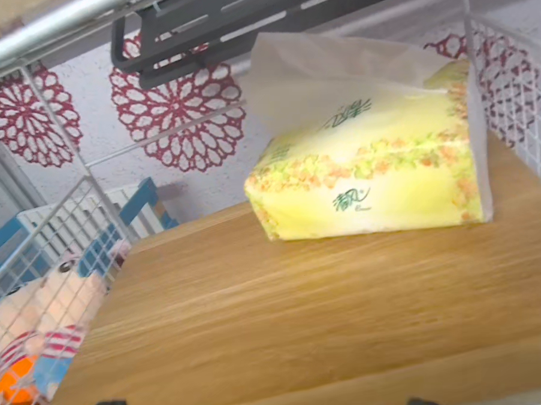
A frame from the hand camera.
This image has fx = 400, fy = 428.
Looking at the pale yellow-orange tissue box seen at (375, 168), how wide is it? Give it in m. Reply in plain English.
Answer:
The pale yellow-orange tissue box seen at (375, 168) has a width of 0.113 m.
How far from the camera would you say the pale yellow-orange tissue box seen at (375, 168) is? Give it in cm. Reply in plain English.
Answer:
The pale yellow-orange tissue box seen at (375, 168) lies at roughly 20.0 cm from the camera.
